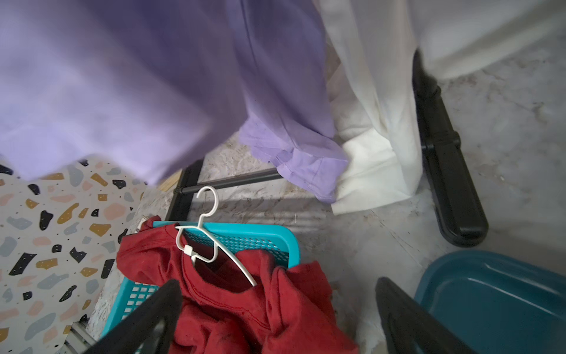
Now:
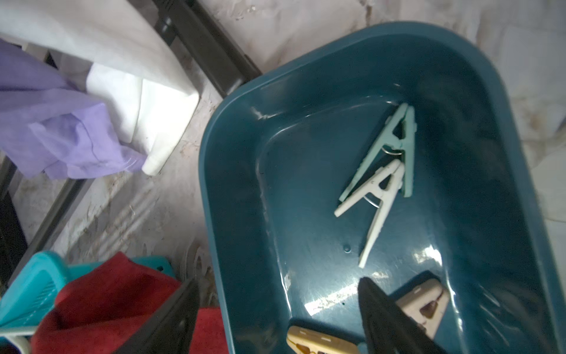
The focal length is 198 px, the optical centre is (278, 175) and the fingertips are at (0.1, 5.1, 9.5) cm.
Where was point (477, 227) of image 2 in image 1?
out of view
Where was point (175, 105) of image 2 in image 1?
[388, 189]
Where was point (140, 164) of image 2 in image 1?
[331, 201]
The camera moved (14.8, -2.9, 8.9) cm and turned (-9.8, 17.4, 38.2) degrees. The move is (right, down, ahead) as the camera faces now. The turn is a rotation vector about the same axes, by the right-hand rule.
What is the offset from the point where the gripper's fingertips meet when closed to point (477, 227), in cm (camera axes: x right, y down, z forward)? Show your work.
Match in image 1: out of view, so can't triangulate
Depth ~ 11.2 cm
Right of the camera ~ 11.3 cm
Down from the camera ~ 2.7 cm
From the fingertips = (right, down, depth) - fingertips = (11.3, 2.7, 11.2) - (0.1, 5.1, 9.5) = (11.2, -2.4, 1.7) cm
Between the fingers? no
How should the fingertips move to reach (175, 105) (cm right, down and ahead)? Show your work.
Match in image 1: (388, 189)
Lens distortion: small
Without the rotation = (388, 189) rotated by (9.8, -17.4, -38.2) degrees = (301, 110)
Disparity in x = 301 - 175 = 126 px
Pixels from centre = 301 - 278 = 23 px
Depth = (focal length * move right - pixels from centre * move ahead) / disparity = (198 * 14.8 - 23 * 8.9) / 126 = (2930.4 - 204.7) / 126 = 2725.7 / 126 = 21.6 cm
Right of the camera ~ -11.2 cm
Down from the camera ~ -7.2 cm
From the fingertips = (right, down, depth) - fingertips = (-11.2, -7.2, 21.6) - (0.1, 5.1, 9.5) = (-11.3, -12.3, 12.1) cm
Between the fingers? no
